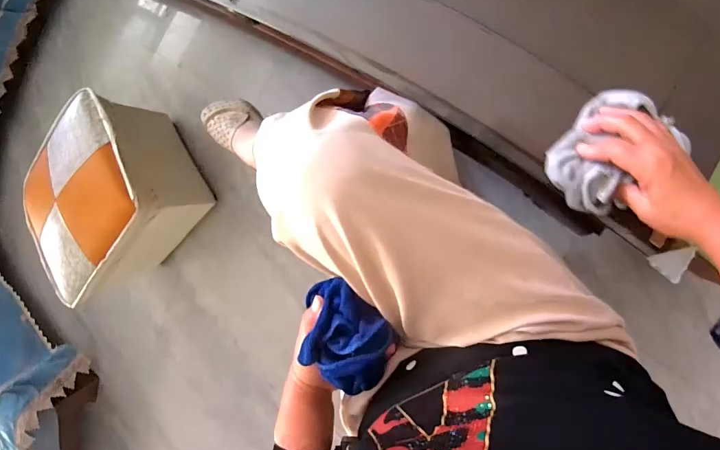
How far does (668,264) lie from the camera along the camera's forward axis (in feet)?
1.182

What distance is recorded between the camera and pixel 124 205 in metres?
0.702

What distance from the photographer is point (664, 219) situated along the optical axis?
29.0cm

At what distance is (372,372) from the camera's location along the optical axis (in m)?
0.399

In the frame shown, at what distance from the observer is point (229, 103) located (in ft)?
2.465

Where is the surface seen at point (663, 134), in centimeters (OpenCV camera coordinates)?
(26.6, -9.1, 30.3)

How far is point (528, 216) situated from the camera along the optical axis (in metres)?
0.834

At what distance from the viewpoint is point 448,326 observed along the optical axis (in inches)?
14.69

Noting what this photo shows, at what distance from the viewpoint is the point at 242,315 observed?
40.27 inches

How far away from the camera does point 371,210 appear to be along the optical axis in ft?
1.064
